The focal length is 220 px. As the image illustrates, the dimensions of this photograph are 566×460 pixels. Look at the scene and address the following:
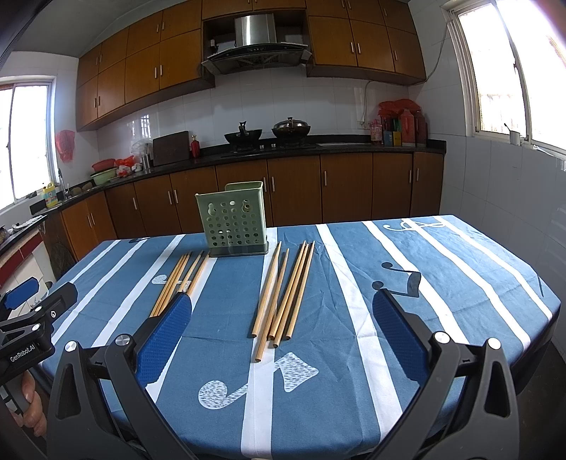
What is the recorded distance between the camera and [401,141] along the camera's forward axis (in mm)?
1722

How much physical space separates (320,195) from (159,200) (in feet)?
4.229

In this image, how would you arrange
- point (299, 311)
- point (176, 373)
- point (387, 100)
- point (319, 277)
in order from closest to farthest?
1. point (176, 373)
2. point (299, 311)
3. point (319, 277)
4. point (387, 100)

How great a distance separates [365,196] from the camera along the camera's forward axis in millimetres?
1628

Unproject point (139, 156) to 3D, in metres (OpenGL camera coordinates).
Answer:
(-1.520, 0.783, -1.869)

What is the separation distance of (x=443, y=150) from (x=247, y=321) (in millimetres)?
2045

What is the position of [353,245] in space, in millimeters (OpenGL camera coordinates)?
(158, -34, -475)

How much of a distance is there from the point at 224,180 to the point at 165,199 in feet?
1.746

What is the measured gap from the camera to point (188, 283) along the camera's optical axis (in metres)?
0.379

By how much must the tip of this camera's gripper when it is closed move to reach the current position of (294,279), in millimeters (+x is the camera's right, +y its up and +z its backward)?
(19, -49, -240)

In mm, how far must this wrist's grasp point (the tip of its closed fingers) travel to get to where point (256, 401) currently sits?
153

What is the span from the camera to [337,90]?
1.790 metres

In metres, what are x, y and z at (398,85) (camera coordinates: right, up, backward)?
(1.243, 1.556, -1.730)

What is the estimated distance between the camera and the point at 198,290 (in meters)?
0.360

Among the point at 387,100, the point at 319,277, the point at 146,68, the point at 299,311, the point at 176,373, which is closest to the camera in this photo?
the point at 176,373

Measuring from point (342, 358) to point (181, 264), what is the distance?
37.4 cm

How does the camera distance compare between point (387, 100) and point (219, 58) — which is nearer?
point (219, 58)

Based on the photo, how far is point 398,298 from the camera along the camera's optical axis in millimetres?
298

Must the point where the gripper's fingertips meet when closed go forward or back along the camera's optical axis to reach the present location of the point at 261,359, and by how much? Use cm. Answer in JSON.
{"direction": "forward", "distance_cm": 9.8}

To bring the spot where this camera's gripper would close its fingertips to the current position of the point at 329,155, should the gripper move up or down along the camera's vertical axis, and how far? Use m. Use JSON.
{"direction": "up", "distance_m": 0.572}

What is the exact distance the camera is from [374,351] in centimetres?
22.1

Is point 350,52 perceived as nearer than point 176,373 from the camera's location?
No

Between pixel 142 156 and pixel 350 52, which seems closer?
pixel 350 52

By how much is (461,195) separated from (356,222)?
1508mm

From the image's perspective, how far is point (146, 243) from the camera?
1.817 ft

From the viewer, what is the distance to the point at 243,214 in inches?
16.86

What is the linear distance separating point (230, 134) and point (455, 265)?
168.0 cm
